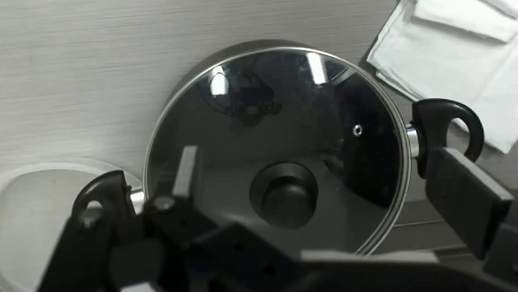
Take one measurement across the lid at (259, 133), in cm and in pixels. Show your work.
Real span ≈ 23.2 cm
Edges: (172, 97), (404, 193)
Span in the image = √((404 − 172)² + (193 − 97)²) = 251 px
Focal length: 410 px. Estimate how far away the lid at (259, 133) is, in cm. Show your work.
Distance from the camera = focal length × real span / span in the image = 410 × 23.2 / 251 = 37.9 cm
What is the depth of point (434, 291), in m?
0.09
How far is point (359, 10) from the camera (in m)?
0.45
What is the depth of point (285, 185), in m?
0.34
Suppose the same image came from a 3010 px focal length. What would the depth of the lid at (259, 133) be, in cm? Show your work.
Distance from the camera = focal length × real span / span in the image = 3010 × 23.2 / 251 = 278.2 cm
